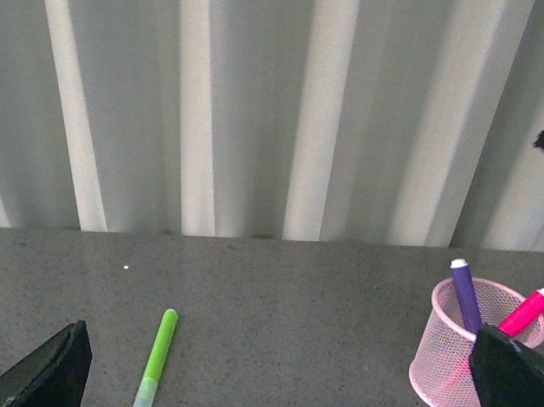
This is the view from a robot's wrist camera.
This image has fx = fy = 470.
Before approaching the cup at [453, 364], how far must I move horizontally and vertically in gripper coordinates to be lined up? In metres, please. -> 0.176 m right, 0.215 m down.
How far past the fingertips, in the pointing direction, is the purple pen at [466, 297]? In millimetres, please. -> 222 mm.
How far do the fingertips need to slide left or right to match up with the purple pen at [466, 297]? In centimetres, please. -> 17.5 cm right.
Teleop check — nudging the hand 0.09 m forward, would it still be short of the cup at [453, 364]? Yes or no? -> Yes.
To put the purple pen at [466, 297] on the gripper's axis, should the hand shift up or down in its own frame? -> Down.
